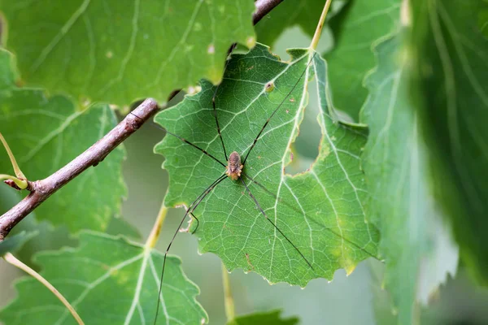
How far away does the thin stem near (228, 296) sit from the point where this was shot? around 167 mm
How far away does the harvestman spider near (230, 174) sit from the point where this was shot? around 141 mm
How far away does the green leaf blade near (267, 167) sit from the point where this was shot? around 141 mm
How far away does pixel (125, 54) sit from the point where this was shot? around 116 mm
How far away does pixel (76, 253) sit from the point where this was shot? around 162 mm
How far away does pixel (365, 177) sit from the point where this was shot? around 132 mm
